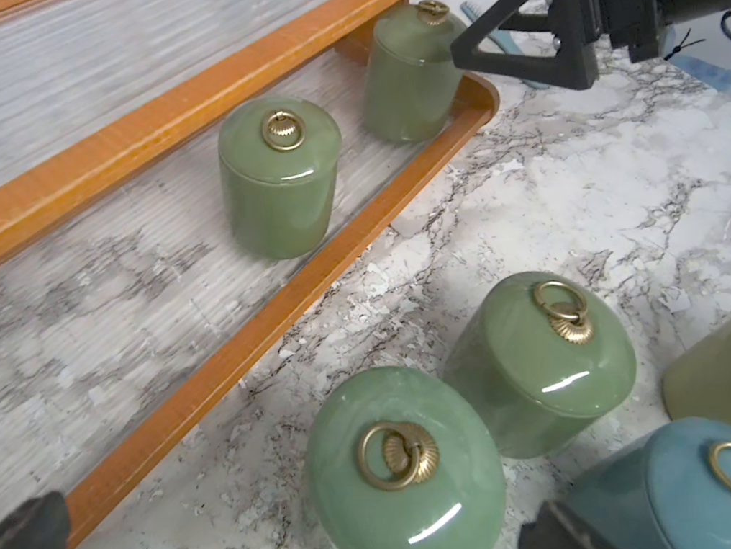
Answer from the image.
[INFO] measured depth of pixel (681, 148): 50.5 centimetres
[INFO] measured depth of pixel (624, 25): 25.7 centimetres
[INFO] measured depth of pixel (62, 464): 24.5 centimetres
[INFO] measured depth of pixel (98, 503): 22.2 centimetres
[INFO] measured depth of pixel (289, 256): 32.3 centimetres
[INFO] measured depth of pixel (579, 227): 42.5 centimetres
[INFO] camera depth of pixel (560, 520): 9.5 centimetres
